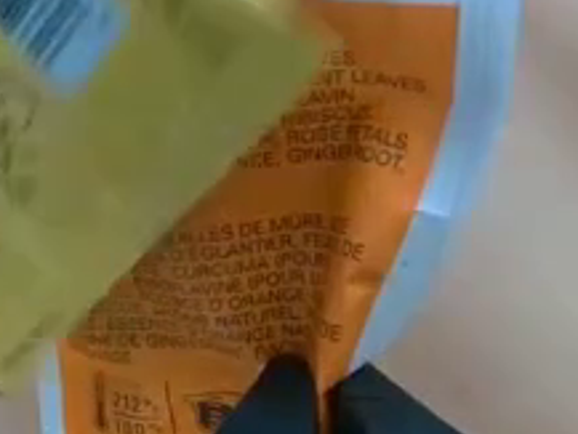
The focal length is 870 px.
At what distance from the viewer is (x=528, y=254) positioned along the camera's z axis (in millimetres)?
193

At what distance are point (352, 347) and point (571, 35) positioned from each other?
124mm

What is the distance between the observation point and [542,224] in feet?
0.63

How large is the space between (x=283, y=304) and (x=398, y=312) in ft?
0.04

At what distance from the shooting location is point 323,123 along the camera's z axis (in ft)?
0.31

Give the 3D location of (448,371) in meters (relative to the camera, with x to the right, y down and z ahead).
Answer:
(0.035, 0.034, 0.189)

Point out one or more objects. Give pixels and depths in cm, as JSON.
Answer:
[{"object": "orange-and-white sachet", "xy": [323, 158], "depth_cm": 9.6}]

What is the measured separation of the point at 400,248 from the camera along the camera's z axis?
9.6 cm

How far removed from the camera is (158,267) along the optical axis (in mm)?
104

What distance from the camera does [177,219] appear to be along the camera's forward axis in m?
0.10

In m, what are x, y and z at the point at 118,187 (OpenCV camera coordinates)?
(-0.019, -0.003, 0.097)

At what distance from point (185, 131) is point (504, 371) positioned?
12.2 cm

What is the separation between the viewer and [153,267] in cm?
10.4

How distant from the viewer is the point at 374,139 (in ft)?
0.31
